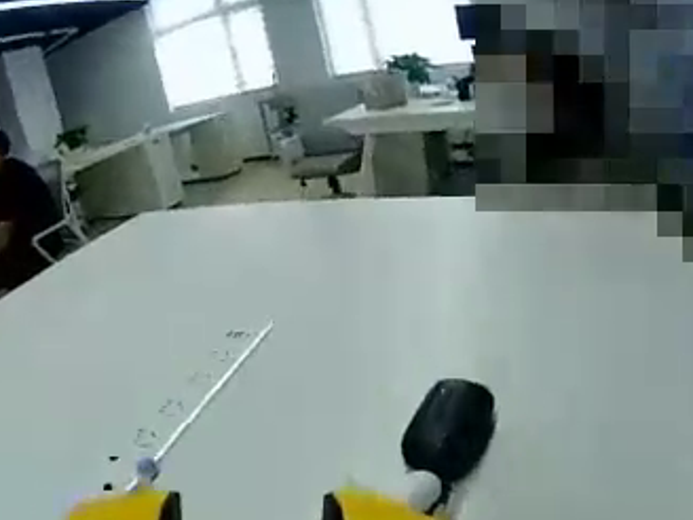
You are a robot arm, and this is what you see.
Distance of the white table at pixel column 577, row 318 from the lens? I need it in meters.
0.433 meters.
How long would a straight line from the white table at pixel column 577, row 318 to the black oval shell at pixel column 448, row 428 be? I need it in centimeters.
23.3 centimeters.
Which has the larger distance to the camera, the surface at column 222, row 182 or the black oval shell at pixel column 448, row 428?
The surface at column 222, row 182.
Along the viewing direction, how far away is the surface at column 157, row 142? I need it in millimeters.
3727 millimeters.
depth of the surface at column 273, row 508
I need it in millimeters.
273 millimeters.
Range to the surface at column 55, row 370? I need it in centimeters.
44.8 centimeters.
